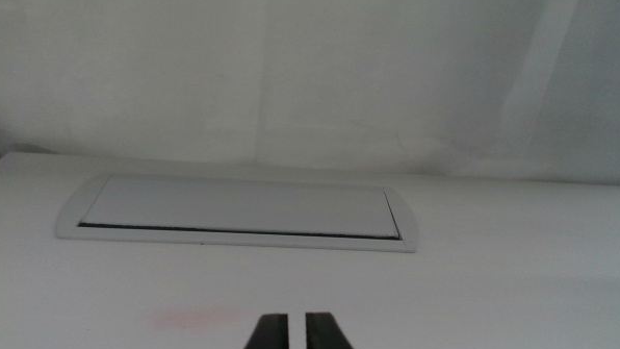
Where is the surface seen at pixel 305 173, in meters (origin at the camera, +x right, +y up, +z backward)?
(-0.006, 0.001, -0.558)

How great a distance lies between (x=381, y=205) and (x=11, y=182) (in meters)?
0.382

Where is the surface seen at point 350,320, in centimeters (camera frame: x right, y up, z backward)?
(3.0, -11.0, -35.6)

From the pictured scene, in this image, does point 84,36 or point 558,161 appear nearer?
point 84,36

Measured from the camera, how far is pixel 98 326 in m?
0.327

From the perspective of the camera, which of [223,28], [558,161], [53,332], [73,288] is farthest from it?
[558,161]

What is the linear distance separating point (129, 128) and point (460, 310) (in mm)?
397

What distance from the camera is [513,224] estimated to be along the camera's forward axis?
0.500 m

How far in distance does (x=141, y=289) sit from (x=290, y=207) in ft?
0.561

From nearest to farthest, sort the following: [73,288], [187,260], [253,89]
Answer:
1. [73,288]
2. [187,260]
3. [253,89]

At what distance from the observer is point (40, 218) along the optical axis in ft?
1.418

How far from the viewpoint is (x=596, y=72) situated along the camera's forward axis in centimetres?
53.2

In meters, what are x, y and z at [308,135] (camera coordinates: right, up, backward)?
(-0.002, 0.045, -0.549)

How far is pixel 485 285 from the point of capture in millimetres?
404

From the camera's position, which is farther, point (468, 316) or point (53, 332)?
point (468, 316)

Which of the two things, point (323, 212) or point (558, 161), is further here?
point (558, 161)

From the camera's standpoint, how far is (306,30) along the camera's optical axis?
48.1 cm

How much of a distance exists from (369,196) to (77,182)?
31.0cm

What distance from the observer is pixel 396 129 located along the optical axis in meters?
0.552

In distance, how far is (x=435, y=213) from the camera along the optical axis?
1.668ft

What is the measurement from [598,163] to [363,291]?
398 millimetres

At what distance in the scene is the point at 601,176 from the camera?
1.985 ft

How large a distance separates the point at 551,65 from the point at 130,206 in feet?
1.531
